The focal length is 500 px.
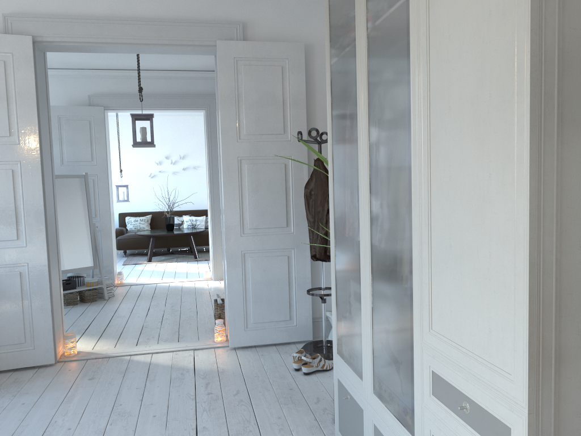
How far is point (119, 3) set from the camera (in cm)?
365

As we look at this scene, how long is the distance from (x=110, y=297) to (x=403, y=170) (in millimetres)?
4053

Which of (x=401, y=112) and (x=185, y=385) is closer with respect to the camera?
(x=185, y=385)

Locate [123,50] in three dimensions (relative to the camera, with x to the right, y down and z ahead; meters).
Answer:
(-1.26, -1.33, 3.80)

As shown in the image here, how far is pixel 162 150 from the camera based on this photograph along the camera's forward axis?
1053 centimetres

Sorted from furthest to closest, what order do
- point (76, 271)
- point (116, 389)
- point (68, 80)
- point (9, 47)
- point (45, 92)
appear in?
point (68, 80), point (76, 271), point (45, 92), point (9, 47), point (116, 389)

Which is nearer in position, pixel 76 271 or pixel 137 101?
pixel 76 271

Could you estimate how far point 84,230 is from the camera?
231 inches

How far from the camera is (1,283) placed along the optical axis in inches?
138

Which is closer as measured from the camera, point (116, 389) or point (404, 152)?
point (116, 389)

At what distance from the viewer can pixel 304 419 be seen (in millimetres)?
2704

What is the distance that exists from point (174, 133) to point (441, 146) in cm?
981

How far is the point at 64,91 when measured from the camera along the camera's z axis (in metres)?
6.41

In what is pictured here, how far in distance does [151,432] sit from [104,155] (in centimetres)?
464

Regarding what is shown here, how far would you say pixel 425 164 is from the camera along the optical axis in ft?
4.63

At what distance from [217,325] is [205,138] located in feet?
12.0

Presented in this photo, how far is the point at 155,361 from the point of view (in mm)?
3699

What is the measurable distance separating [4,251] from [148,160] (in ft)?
23.7

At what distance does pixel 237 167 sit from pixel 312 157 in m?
0.62

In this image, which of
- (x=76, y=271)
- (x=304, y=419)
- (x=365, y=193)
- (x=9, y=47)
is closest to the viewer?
(x=365, y=193)

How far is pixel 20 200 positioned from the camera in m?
3.53

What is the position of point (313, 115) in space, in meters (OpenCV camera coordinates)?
(0.18, -0.89, 3.99)

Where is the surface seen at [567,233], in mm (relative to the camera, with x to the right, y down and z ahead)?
(556, 12, 1011)
